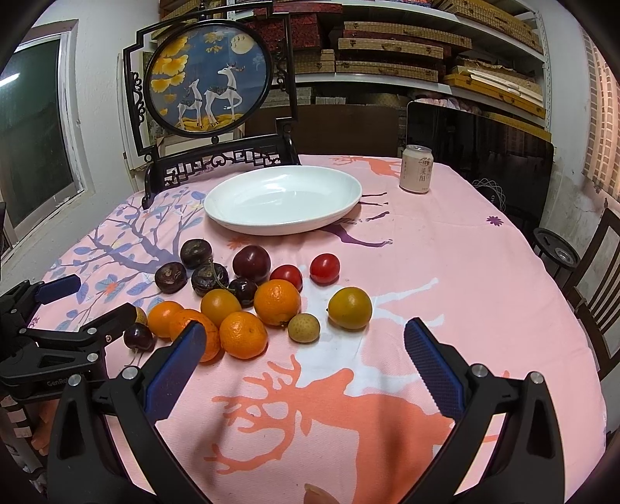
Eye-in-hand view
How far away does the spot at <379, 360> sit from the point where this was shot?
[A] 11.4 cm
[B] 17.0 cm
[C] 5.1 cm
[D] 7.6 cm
[B]

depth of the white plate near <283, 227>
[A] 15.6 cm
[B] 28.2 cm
[B]

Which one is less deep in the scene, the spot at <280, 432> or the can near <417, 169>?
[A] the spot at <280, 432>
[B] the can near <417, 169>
[A]

